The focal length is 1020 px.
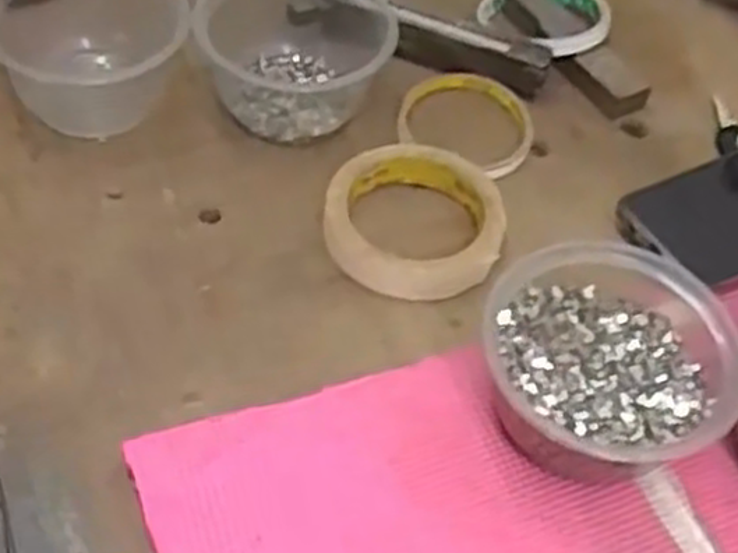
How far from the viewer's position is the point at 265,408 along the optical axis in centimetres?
48.0

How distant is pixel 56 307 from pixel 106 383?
2.27 inches

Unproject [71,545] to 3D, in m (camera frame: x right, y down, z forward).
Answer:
(-0.132, 0.119, 0.444)

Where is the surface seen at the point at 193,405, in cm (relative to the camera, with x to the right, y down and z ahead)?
(-8.6, 6.3, 49.3)

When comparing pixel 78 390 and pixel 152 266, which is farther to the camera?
pixel 152 266

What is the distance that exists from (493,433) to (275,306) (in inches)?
5.06

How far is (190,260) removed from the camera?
0.546 metres

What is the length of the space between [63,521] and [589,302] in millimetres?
266

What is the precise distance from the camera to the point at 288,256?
0.546 meters

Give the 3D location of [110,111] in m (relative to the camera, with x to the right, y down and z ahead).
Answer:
(-0.154, -0.098, 0.604)

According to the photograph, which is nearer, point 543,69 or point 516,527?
point 516,527

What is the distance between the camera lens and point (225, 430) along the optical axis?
18.50 inches

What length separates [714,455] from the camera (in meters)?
0.485

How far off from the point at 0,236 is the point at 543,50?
339 millimetres

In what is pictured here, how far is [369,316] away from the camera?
1.746 ft

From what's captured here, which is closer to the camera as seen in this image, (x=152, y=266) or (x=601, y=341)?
(x=601, y=341)

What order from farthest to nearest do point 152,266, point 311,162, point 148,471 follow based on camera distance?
point 311,162, point 152,266, point 148,471

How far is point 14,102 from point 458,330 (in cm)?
29.5

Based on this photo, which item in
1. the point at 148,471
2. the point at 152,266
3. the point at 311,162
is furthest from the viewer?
the point at 311,162

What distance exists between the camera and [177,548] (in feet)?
1.428

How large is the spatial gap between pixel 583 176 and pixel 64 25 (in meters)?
0.333

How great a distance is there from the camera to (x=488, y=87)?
2.120 ft

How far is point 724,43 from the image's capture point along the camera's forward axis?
71.2 cm
